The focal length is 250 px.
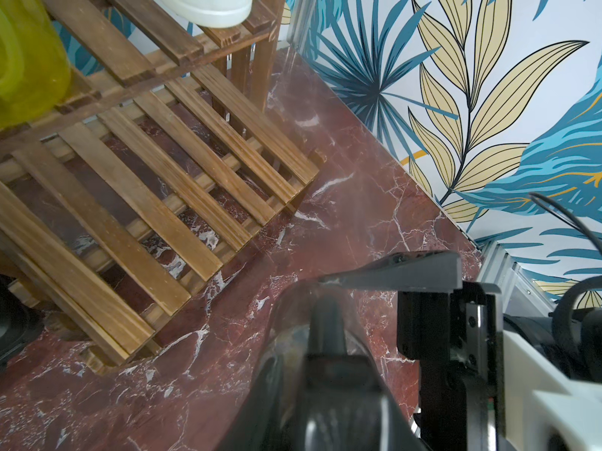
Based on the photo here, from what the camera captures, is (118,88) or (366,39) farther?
(366,39)

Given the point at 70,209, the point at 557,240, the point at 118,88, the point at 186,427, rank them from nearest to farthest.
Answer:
the point at 118,88 < the point at 70,209 < the point at 186,427 < the point at 557,240

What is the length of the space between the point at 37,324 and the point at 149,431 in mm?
176

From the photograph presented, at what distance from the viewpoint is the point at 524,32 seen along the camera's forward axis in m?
0.389

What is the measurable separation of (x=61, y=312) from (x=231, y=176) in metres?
0.191

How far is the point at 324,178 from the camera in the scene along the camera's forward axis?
0.543 m

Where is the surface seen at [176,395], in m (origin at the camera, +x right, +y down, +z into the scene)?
(-0.164, 0.211, 0.348)

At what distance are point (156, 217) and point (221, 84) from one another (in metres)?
0.197

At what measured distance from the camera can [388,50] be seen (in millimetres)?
558

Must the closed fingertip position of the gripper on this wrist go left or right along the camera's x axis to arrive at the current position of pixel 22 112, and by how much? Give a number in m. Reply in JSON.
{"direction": "left", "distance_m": 0.159}

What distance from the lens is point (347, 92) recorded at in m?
0.697

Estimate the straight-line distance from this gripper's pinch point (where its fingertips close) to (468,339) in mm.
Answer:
104

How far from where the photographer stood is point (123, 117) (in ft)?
0.987

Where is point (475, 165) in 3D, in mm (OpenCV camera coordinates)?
(405, -129, 559)

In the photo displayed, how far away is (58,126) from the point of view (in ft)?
0.560

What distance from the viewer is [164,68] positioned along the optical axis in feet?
0.660

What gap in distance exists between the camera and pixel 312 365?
0.073 metres

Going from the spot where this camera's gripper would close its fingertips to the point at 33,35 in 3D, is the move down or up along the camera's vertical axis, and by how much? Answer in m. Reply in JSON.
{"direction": "up", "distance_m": 0.139}

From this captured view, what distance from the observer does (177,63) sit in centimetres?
20.5

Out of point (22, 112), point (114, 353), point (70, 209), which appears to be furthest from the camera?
point (70, 209)

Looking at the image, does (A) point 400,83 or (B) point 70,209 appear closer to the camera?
(B) point 70,209

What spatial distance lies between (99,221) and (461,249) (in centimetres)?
67.0

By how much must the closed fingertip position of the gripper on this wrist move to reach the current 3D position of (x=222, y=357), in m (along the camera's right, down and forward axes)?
(-0.119, 0.130, 0.283)

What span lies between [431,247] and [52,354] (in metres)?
0.653

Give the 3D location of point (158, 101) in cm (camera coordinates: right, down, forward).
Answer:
(-17.2, -14.2, 32.0)

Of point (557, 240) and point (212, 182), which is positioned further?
point (557, 240)

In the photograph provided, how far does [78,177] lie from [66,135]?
0.140 ft
